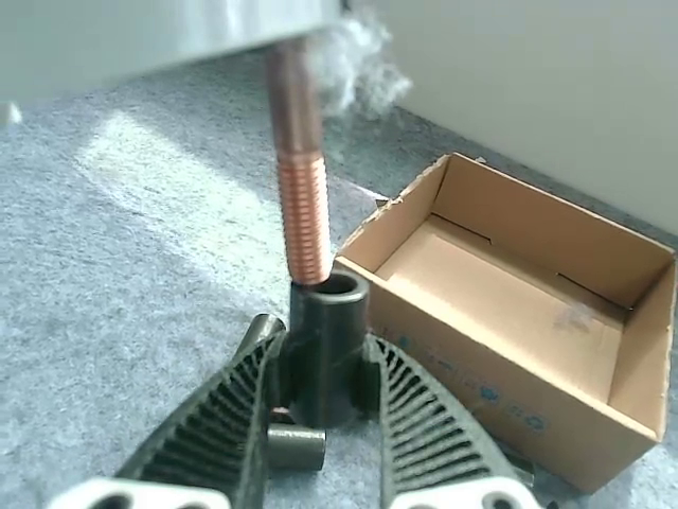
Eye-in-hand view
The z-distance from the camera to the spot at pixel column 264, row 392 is 0.100 m.
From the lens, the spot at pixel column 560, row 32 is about 0.386 m away.
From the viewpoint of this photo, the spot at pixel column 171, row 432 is 0.083 m away.
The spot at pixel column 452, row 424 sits 0.088 m from the camera.
